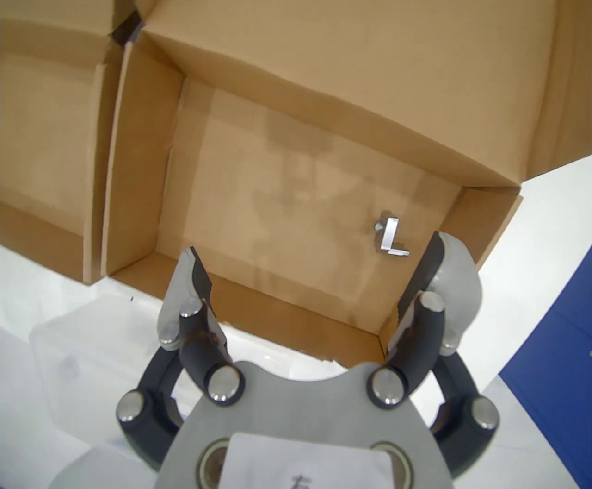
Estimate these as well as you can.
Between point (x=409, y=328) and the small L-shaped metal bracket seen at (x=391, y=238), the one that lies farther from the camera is the small L-shaped metal bracket seen at (x=391, y=238).
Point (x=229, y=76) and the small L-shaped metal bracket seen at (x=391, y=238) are 20 centimeters apart.
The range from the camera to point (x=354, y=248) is 25 centimeters.
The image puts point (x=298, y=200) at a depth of 24 centimeters.
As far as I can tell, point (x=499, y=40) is 15 centimeters from the camera.
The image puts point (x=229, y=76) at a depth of 17 centimeters.
